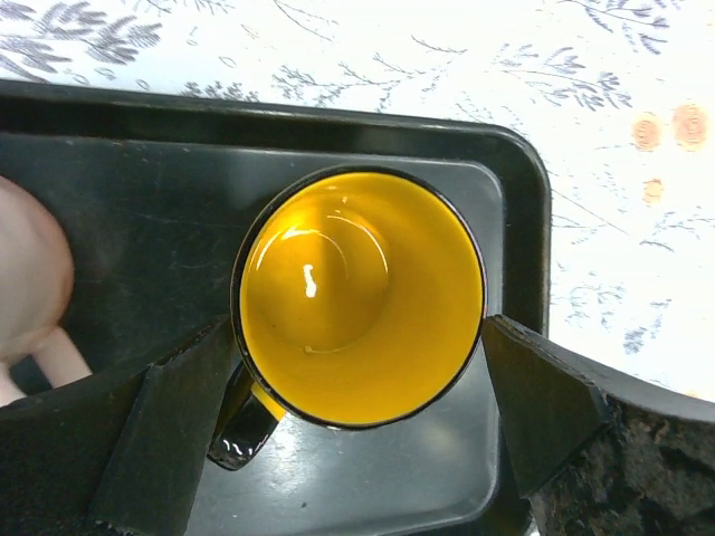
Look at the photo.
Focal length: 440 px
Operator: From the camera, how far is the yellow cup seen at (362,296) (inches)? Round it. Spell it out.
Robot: eight inches
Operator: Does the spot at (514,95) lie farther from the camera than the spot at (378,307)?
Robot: yes
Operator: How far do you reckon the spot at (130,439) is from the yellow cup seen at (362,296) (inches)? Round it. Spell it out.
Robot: five inches
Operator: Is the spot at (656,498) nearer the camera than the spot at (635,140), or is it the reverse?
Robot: the spot at (656,498)
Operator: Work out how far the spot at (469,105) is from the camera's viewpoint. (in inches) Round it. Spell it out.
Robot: ten inches
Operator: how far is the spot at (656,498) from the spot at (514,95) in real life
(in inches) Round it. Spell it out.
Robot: nine inches
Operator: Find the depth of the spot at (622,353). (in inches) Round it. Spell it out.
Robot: eleven inches
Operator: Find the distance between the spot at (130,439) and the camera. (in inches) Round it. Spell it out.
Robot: three inches
